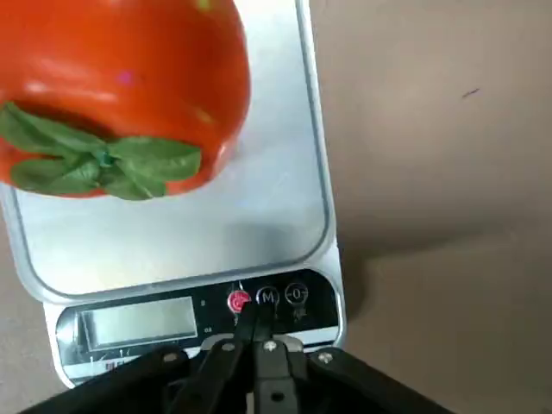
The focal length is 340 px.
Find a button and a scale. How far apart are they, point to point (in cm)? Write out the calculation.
Button: at (296, 292), depth ≈ 17.3 cm
Scale: at (131, 278), depth ≈ 15.2 cm
Difference in the image plane ≈ 7.7 cm
Depth difference = 17.3 − 15.2 = 2.1 cm
Straight-line distance = √(difference in the image plane² + depth difference²) = √(7.7² + 2.1²) = 8.0 cm
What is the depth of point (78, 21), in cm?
6.6
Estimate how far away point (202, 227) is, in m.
0.154
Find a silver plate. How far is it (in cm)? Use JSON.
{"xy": [261, 220], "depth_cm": 15.6}
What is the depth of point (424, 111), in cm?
18.7
